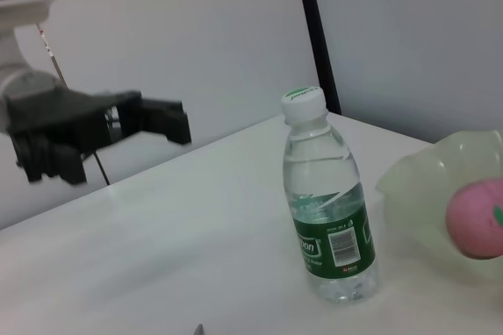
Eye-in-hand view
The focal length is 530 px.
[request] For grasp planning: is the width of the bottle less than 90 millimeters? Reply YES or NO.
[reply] YES
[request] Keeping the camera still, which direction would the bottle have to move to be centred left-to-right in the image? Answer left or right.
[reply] Left
